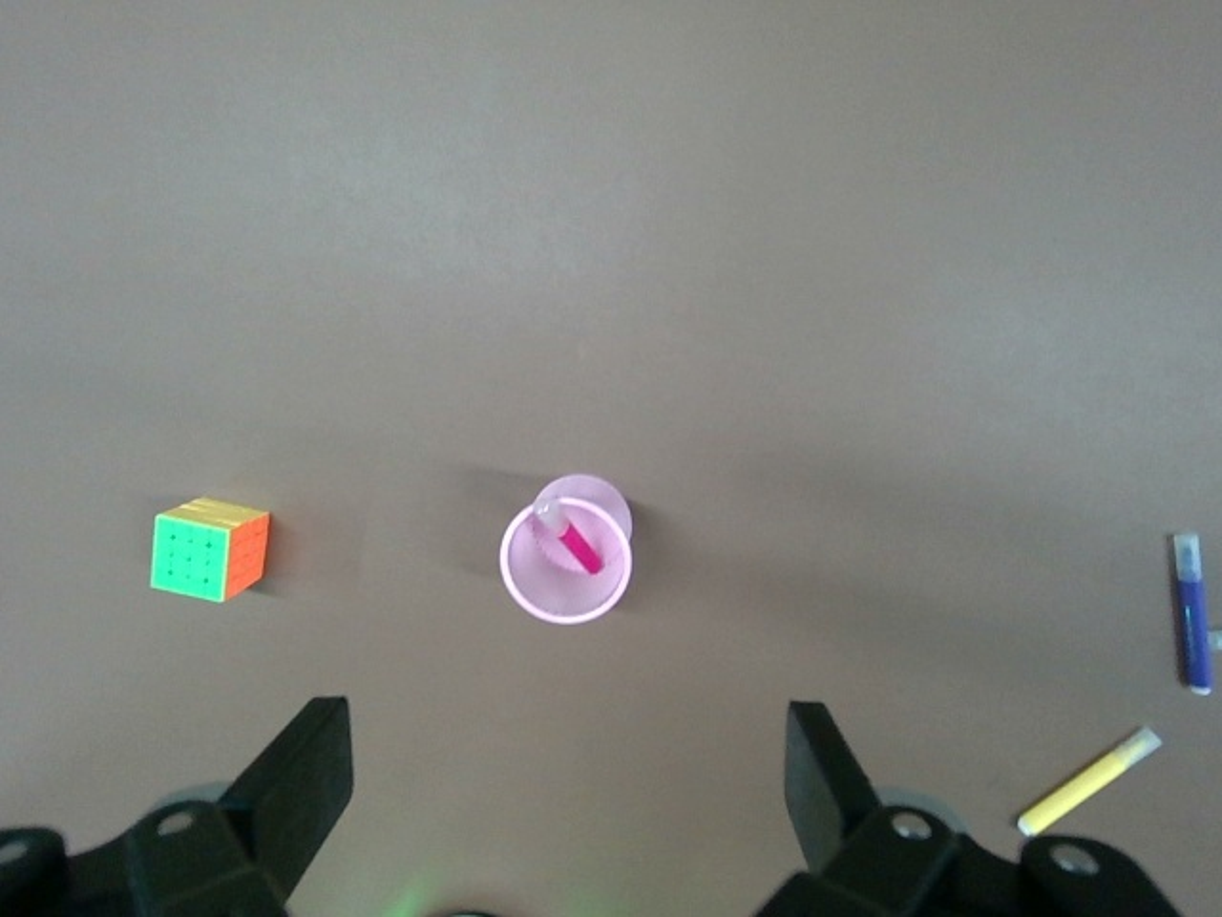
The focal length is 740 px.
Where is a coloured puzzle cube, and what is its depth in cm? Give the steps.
Pixel: (210, 543)
Opposite edges: (201, 597), (215, 500)
Apparent size = sqrt((215 - 201)^2 + (597 - 500)^2) = 98 px
True size: about 8.1 cm
Depth = focal length * true size / apparent size = 740 * 8.1 / 98 = 61.2 cm
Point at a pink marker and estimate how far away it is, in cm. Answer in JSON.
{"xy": [548, 511], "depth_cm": 54.3}
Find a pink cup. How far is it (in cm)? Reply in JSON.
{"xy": [545, 577], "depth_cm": 54.9}
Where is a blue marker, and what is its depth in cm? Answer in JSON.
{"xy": [1194, 581], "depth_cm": 56.2}
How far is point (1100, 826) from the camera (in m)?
0.613
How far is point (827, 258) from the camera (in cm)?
54.9
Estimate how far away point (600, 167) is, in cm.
54.8
